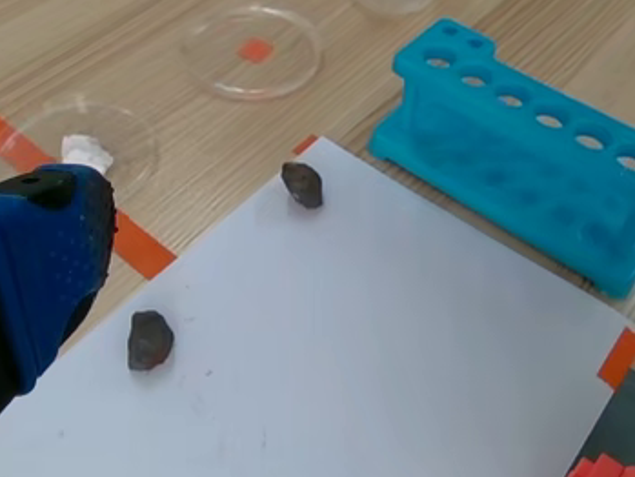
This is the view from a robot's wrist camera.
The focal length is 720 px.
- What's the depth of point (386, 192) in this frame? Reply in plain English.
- The camera is separated from point (386, 192) by 17in.
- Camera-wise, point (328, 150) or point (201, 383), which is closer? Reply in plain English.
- Between point (328, 150) and point (201, 383), the one closer to the camera is point (201, 383).
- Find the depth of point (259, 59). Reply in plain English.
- The distance from the camera to point (259, 59) is 19in.
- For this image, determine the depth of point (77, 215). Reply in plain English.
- The depth of point (77, 215) is 4in.
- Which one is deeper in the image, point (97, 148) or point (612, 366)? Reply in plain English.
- Comparing point (612, 366) with point (97, 148), the object at greater depth is point (97, 148).
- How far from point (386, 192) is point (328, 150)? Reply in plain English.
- The distance from point (328, 150) to point (386, 192) is 2in.
